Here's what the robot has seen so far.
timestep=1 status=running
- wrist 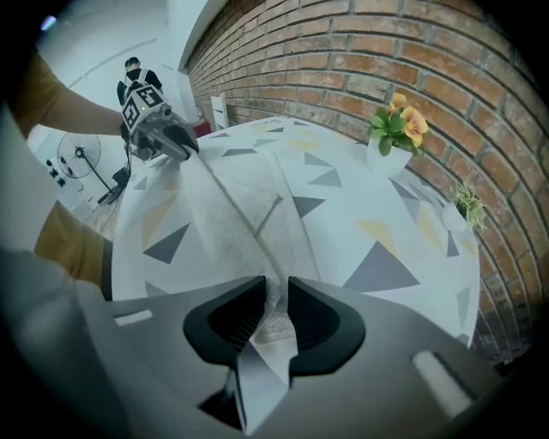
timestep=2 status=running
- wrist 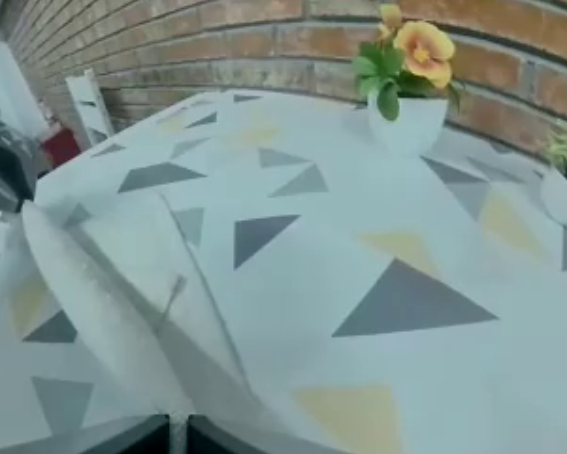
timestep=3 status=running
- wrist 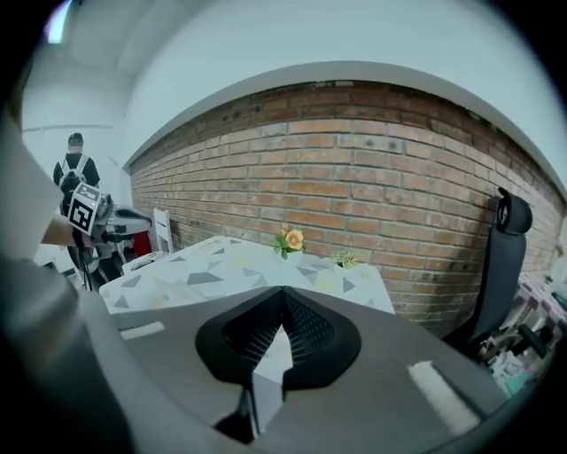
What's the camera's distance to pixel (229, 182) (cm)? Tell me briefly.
Somewhere near 61.4cm.
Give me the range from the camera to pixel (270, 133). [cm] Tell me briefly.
Estimated at 48.9cm.
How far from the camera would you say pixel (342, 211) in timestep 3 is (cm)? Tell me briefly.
Close to 46.4cm.
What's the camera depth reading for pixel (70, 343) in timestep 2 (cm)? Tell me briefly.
15.4cm.
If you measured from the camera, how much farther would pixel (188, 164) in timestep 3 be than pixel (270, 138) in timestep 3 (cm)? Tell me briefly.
Approximately 21.2cm.
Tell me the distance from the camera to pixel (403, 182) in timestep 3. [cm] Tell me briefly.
About 36.4cm.
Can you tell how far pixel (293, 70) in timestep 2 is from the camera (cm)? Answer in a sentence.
It's about 48.7cm away.
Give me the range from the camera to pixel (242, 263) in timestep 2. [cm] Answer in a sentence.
Pixel (242, 263) in timestep 2 sits about 21.6cm away.
